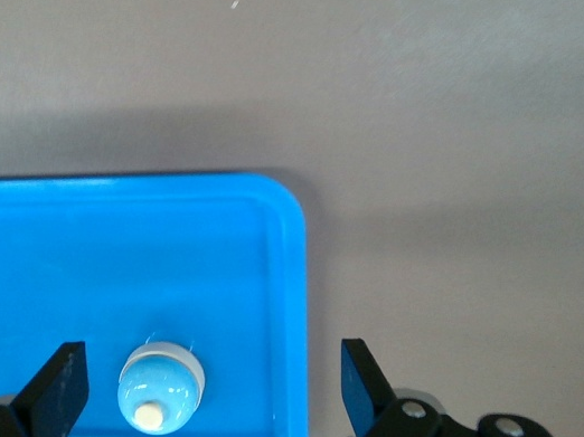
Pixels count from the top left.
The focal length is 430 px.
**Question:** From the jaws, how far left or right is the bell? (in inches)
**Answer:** Left: 1.8 inches.

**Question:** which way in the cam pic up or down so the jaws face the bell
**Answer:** Down.

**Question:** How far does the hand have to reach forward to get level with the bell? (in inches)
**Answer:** Around 4.9 inches.

